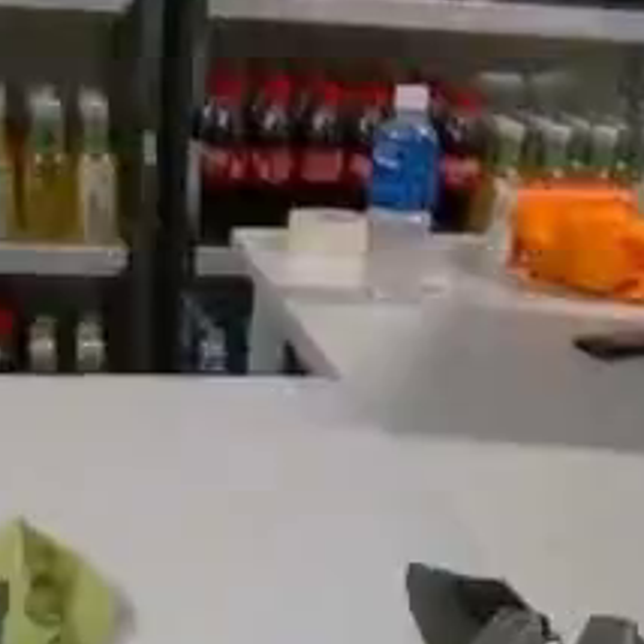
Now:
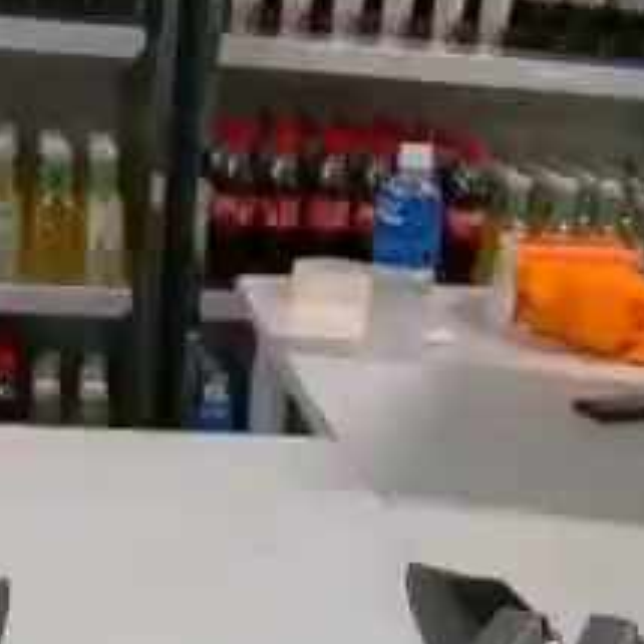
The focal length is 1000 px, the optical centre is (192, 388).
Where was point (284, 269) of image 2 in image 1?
[280, 220]
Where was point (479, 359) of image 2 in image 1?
[479, 302]
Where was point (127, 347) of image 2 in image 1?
[123, 306]
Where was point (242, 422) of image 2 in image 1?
[240, 369]
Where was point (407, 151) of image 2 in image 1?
[403, 94]
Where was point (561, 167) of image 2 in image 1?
[553, 114]
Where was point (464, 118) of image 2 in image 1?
[456, 67]
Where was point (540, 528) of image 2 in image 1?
[547, 461]
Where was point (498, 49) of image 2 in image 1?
out of view
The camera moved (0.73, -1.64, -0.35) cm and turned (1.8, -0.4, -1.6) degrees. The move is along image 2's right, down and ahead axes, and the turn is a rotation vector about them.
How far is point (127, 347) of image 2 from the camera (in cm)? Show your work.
In image 1: (123, 306)
Lens distortion: small
Corrected for the turn = (123, 306) rotated by (-1.8, 0.4, 1.6) degrees = (132, 336)
Parallax in y = 336 - 347 = -11 px
Pixels from centre = 336 - 388 = -52 px
Depth = (focal length * move down - pixels from centre * move ahead) / parallax = (1000 * (-1.64) - (-52) * (-0.35)) / (-11) = (-1640 - 18.2) / (-11) = -1658.2 / (-11) = 150.7 cm
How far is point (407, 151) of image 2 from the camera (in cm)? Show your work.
In image 1: (403, 94)
Lens distortion: small
Corrected for the turn = (403, 94) rotated by (-1.8, 0.4, 1.6) degrees = (416, 133)
Parallax in y = 133 - 151 = -18 px
Pixels from centre = 133 - 388 = -255 px
Depth = (focal length * move down - pixels from centre * move ahead) / parallax = (1000 * (-1.64) - (-255) * (-0.35)) / (-18) = (-1640 - 89.25) / (-18) = -1729.25 / (-18) = 96.1 cm
